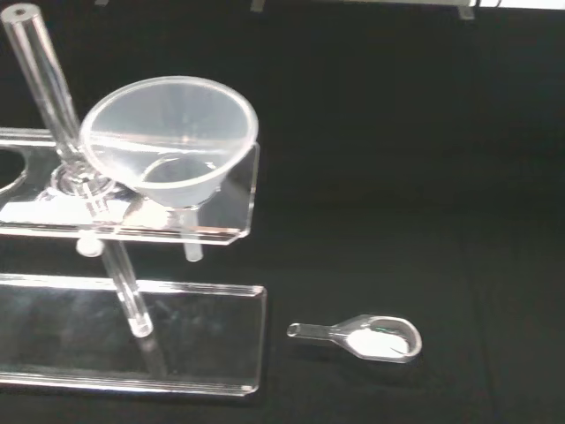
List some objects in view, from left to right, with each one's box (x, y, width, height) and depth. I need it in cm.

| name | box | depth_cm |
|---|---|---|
| clear glass tube | [1, 4, 81, 159] | 24.3 |
| clear plastic funnel | [80, 76, 178, 132] | 32.3 |
| clear glass tube | [102, 240, 52, 97] | 36.7 |
| clear plastic scoop | [287, 314, 135, 49] | 44.1 |

